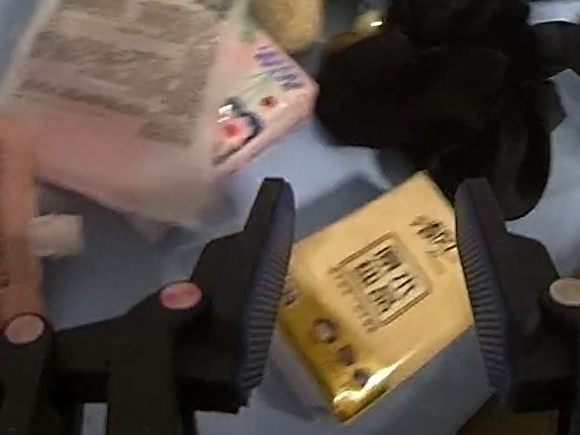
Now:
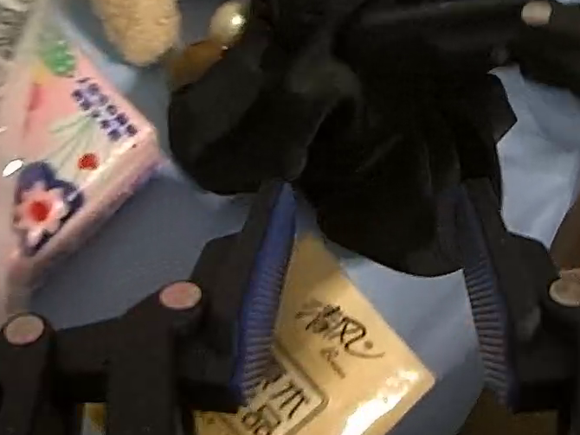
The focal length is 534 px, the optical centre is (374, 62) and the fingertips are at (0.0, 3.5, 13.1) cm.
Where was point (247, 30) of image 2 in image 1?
[383, 28]
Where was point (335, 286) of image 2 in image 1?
[438, 208]
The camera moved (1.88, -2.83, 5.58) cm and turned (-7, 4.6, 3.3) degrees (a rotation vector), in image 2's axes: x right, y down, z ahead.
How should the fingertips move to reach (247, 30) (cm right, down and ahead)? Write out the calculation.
Same point in image 1: (383, 28)
Lens distortion: small
With the camera's turn undone = (383, 28) rotated by (7, -4.6, -3.3) degrees = (336, -38)
Shift in x = 336 - 247 = 89 px
Pixels from centre = 336 - 374 = -38 px
Depth = (focal length · move right - pixels from centre · move ahead) / shift = (534 · 1.88 - (-38) · 5.58) / 89 = (1003.92 - (-212.04)) / 89 = 1215.96 / 89 = 13.7 cm
Right of the camera = (x - centre x) · depth / focal length = (247 - 374) · 13.7 / 534 = -3.3 cm
Down from the camera = (y - centre y) · depth / focal length = (30 - 62) · 13.7 / 534 = -0.8 cm
From the fingertips = (right, down, depth) - fingertips = (-3.3, -0.8, 13.7) - (0.0, 3.5, 13.1) = (-3.3, -4.3, 0.6) cm
If I closed now, would that point be between the fingertips? no
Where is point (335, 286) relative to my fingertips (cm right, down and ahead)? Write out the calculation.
Same point in image 1: (438, 208)
Lens distortion: large, but it has little effect on this depth
With the camera's turn undone = (438, 208) rotated by (7, -4.6, -3.3) degrees = (400, 137)
Shift in y = 137 - 286 = -149 px
Pixels from centre = 137 - 62 = 75 px
Depth = (focal length · move down - pixels from centre · move ahead) / shift = (534 · (-2.83) - 75 · 5.58) / (-149) = (-1511.22 - 418.5) / (-149) = -1929.72 / (-149) = 13.0 cm
Right of the camera ≈ -1.0 cm
Down from the camera ≈ 5.8 cm
From the fingertips = (right, down, depth) - fingertips = (-1.0, 5.8, 13.0) - (0.0, 3.5, 13.1) = (-1.0, 2.3, -0.1) cm
If I closed now, would that point be between the fingertips? no
